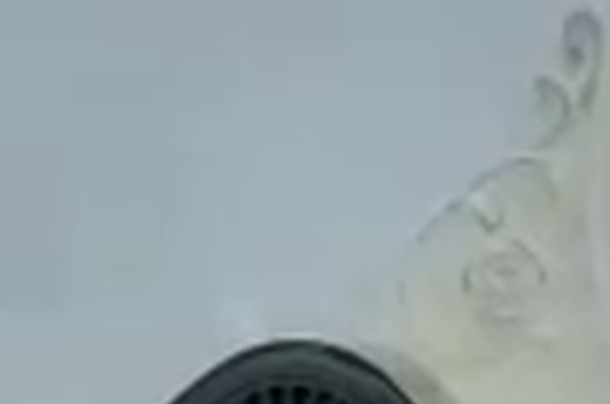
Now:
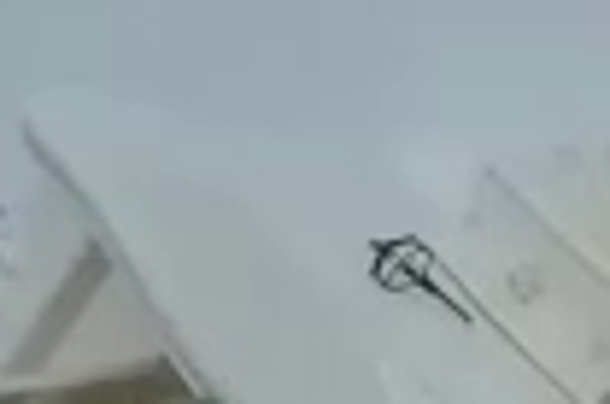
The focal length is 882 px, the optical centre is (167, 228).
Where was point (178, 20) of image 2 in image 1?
[20, 210]
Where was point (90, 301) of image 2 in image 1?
out of view
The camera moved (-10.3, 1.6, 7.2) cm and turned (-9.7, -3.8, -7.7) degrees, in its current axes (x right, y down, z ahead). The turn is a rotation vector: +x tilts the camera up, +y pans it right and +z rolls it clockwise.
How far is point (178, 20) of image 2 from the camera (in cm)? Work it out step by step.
Same point in image 1: (20, 210)
Lens distortion: small
Without the rotation = (20, 210) rotated by (9.7, 3.8, 7.7) degrees = (91, 44)
Disparity in x = 91 − 178 = -87 px
Pixels from centre = 91 − 167 = -76 px
Depth = (focal length × move right − pixels from centre × move ahead) / disparity = (882 × (-10.3) − (-76) × 7.2) / (-87) = (-9084.6 − (-547.2)) / (-87) = -8537.4 / (-87) = 98.1 cm
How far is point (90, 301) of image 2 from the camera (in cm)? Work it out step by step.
Same point in image 1: out of view, so can't triangulate
Depth by eye ≈ 50.2 cm
